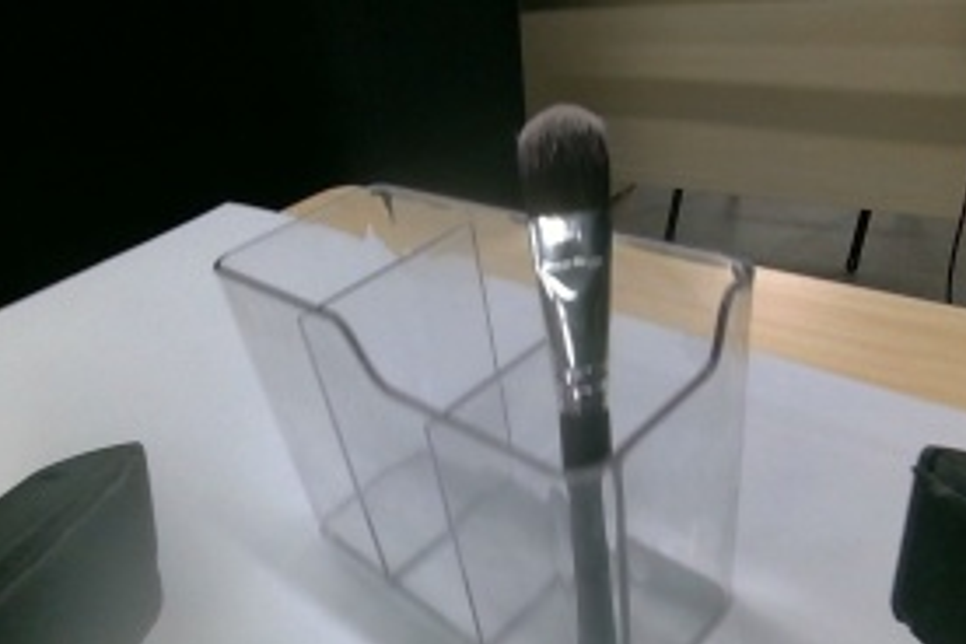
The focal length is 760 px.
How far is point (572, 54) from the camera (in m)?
1.473
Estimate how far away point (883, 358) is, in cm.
31.5
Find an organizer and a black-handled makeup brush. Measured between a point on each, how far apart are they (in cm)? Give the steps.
Organizer: pixel (379, 288), depth ≈ 19.4 cm
Black-handled makeup brush: pixel (561, 141), depth ≈ 17.0 cm
Offset in the image plane ≈ 5.2 cm
Depth offset = 19.4 − 17.0 = 2.4 cm
Total distance = √(offset in the image plane² + depth offset²) = √(5.2² + 2.4²) = 5.7 cm
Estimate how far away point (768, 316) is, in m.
0.354
